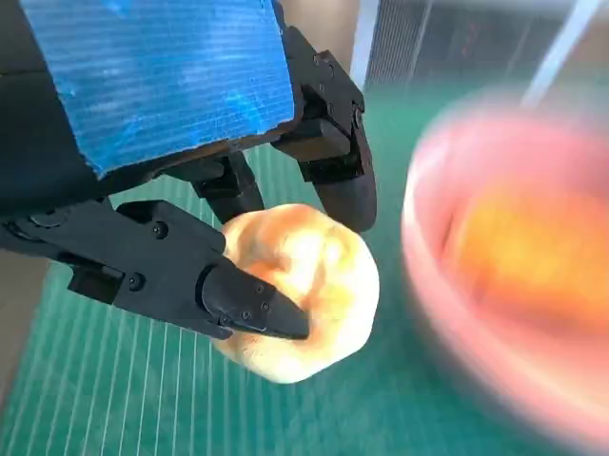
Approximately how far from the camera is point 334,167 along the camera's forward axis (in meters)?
0.159

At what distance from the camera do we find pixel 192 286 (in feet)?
0.302

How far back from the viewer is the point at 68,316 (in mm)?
252

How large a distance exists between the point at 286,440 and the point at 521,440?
138 millimetres

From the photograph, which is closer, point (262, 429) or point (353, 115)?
point (353, 115)

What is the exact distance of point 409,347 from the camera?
24.9 centimetres

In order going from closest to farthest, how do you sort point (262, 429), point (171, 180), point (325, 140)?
point (325, 140)
point (262, 429)
point (171, 180)

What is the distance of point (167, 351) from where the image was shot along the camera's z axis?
0.790ft

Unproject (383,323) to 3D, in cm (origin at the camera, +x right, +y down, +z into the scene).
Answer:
(5.5, 6.5, 25.9)

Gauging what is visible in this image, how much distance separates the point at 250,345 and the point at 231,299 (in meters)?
0.043

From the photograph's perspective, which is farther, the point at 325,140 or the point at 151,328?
the point at 151,328

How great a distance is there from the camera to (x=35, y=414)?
218 mm

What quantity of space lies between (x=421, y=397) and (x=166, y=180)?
10.34 inches

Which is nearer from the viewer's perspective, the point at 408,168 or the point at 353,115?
the point at 353,115

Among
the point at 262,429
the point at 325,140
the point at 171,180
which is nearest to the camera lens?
the point at 325,140

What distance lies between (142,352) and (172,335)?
21 mm

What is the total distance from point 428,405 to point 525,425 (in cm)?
5.8

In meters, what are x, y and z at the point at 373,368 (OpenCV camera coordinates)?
(0.045, 0.089, 0.241)

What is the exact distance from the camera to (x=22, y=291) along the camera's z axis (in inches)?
10.30

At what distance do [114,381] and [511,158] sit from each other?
30.4cm

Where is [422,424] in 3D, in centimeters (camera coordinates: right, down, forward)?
(7.2, 11.6, 22.2)

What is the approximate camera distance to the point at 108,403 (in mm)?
222

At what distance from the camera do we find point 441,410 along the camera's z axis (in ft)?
0.743
